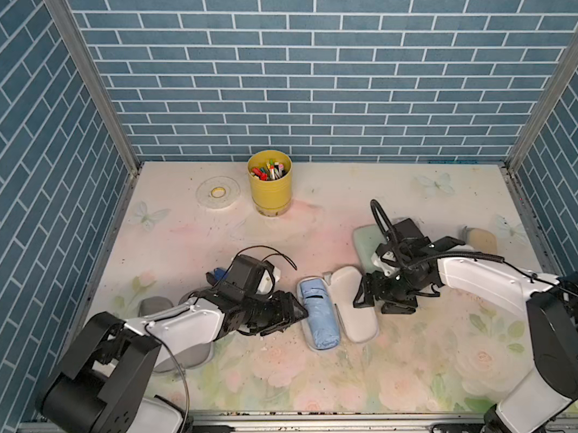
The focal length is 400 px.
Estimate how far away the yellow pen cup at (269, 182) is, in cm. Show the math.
Actual span ≈ 18.2 cm
Endpoints: (269, 148), (269, 216)
Span in pixels = 216 - 148 = 68 px
Distance = focal length * actual span / span in pixels = 400 * 18.2 / 68 = 107.1 cm
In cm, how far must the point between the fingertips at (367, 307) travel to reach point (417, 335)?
13.1
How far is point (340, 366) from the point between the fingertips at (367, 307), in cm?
13.7
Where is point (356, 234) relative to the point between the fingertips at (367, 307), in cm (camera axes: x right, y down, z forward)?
-0.8, -15.0, 14.2
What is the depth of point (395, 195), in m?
1.168
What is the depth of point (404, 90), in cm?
106.8
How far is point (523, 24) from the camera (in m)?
0.929
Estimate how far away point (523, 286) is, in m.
0.525
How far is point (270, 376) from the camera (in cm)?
83.7
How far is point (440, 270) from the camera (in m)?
0.651
